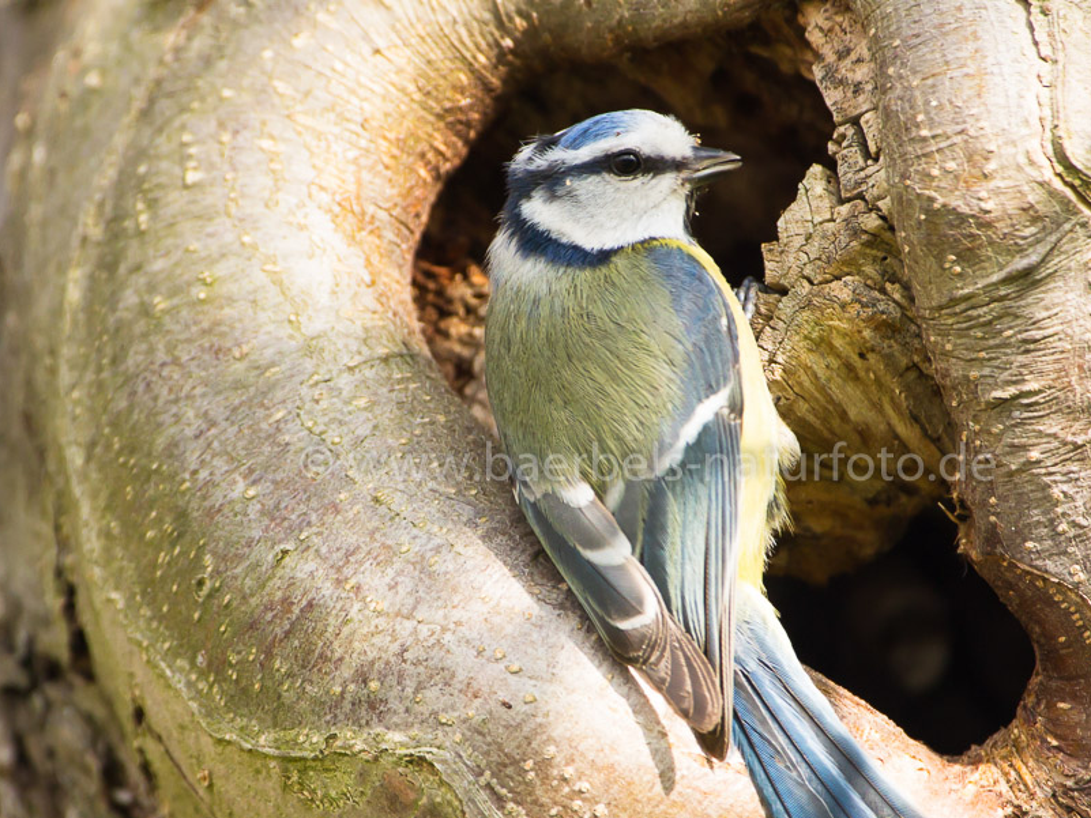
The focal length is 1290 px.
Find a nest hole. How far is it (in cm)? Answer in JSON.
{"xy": [775, 134], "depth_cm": 15.2}
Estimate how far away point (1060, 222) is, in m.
0.107
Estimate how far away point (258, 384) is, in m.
0.119
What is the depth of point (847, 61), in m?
0.120
